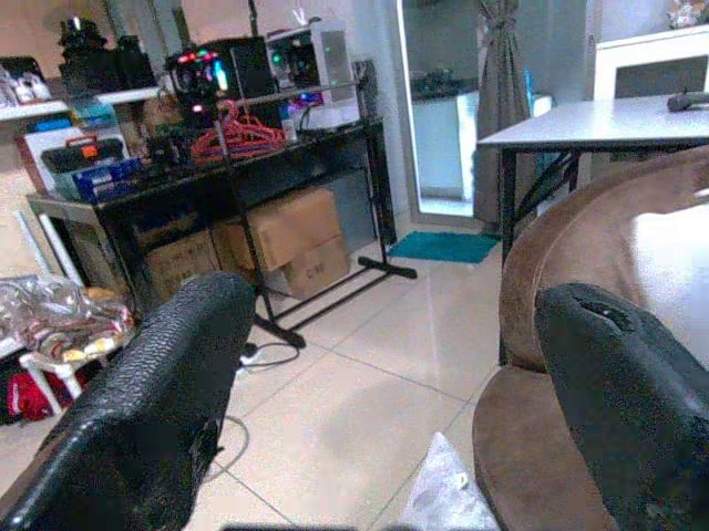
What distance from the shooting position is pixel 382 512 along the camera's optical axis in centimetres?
103.6

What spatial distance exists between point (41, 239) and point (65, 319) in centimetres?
72.2

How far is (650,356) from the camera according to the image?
69 mm

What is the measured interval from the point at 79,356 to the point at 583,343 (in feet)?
5.29

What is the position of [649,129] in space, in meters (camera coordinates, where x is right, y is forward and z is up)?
(0.629, 0.979, 0.296)

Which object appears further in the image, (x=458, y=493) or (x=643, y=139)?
(x=643, y=139)

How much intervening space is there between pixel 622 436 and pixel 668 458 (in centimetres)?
1.0

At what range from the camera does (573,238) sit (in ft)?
2.57

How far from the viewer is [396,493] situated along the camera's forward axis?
1.08m

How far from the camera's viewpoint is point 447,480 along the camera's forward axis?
666 mm

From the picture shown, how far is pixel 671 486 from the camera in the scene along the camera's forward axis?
61 mm

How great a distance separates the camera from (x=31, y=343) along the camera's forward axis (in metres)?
1.37

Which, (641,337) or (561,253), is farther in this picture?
(561,253)

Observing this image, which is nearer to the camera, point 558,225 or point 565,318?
point 565,318

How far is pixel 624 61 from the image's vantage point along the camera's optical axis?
1.44 m

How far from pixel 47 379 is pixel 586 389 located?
187.0cm

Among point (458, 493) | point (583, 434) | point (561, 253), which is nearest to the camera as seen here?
point (583, 434)

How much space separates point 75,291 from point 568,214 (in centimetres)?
137.5

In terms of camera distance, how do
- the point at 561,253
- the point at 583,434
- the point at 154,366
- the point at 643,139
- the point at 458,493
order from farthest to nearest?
the point at 643,139, the point at 561,253, the point at 458,493, the point at 583,434, the point at 154,366

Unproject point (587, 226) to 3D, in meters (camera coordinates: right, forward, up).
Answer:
(0.396, 0.787, 0.068)

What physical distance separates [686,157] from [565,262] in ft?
1.01

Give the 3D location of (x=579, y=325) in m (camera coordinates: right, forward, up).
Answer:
(0.041, 0.085, -0.011)

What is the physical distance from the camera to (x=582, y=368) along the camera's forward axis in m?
0.08
